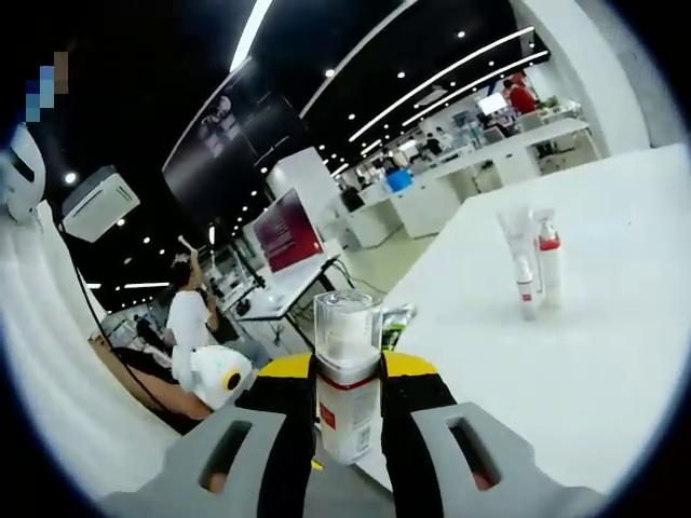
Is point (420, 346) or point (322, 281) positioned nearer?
point (420, 346)

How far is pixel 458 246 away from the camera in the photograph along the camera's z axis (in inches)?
26.52

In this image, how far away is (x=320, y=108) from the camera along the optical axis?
351.4cm

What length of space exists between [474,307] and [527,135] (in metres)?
2.856

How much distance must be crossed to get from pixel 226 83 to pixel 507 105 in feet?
16.247

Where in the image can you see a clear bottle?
(347, 377)

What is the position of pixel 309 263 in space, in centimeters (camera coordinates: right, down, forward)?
(-11.7, 2.8, 69.5)

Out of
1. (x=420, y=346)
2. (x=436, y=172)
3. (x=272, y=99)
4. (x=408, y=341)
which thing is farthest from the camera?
(x=436, y=172)

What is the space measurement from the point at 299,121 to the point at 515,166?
6.896ft

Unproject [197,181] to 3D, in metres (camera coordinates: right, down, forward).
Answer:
(-0.540, -0.262, 0.663)

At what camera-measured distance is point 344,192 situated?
12.484 feet

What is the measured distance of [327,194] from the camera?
4.530 meters

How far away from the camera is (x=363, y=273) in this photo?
3148 millimetres

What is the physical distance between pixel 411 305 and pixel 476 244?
289 millimetres

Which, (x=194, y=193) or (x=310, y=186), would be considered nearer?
(x=194, y=193)

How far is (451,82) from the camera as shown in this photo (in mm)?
4043

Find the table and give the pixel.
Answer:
(605, 356)

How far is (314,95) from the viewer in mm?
2826

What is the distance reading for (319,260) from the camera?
0.667 m
